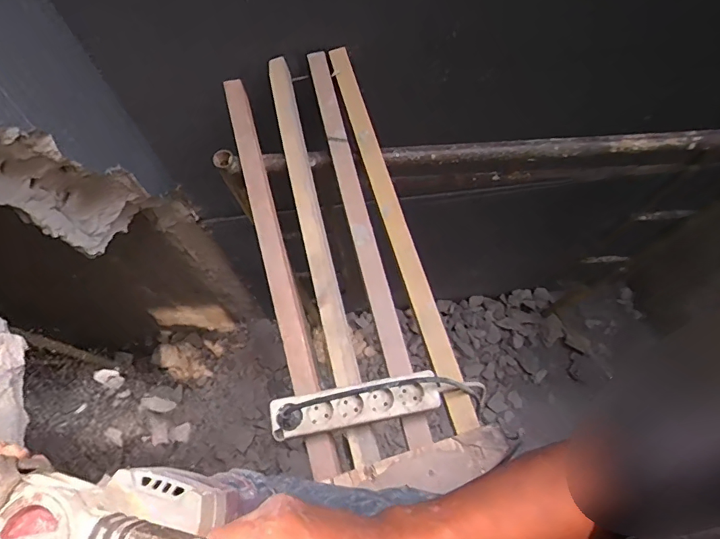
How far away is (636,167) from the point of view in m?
1.073

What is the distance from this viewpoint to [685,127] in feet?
3.078

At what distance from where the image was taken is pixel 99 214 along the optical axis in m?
1.115

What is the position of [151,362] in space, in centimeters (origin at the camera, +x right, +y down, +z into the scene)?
(-115.9, 51.9, 257.5)

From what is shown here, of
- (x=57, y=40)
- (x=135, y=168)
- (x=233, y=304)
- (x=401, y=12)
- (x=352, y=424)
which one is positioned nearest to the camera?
(x=352, y=424)

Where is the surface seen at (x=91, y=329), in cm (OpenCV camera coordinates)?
(-136.8, 30.7, 236.2)

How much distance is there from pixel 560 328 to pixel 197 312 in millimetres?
1969

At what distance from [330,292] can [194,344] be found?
6.898 feet

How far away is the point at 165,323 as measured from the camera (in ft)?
8.103

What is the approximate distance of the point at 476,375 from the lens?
7.945ft

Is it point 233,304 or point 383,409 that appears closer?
point 383,409

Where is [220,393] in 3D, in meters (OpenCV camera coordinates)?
(-0.743, 0.664, 2.474)

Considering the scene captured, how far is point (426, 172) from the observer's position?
103.9cm

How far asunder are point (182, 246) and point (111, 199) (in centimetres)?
64.5

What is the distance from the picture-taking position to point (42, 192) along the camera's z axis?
92.5cm

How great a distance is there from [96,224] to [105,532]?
3.250 feet

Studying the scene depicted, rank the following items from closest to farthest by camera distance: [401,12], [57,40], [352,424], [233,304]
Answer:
[352,424] < [57,40] < [401,12] < [233,304]

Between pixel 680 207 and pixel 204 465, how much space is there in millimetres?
2220

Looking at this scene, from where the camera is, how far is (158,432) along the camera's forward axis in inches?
41.77

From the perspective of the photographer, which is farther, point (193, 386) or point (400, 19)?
point (193, 386)

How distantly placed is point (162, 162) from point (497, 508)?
126.5 cm

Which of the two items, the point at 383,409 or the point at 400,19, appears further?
the point at 400,19

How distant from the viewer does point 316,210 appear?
86.6 cm
